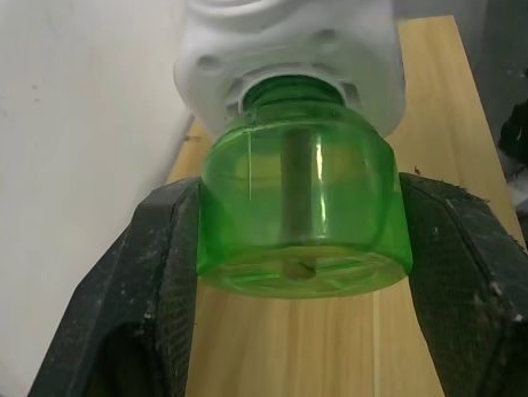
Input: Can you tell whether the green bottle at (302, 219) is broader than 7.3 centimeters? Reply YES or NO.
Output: NO
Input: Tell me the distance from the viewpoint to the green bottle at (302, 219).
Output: The depth of the green bottle at (302, 219) is 0.082 meters.
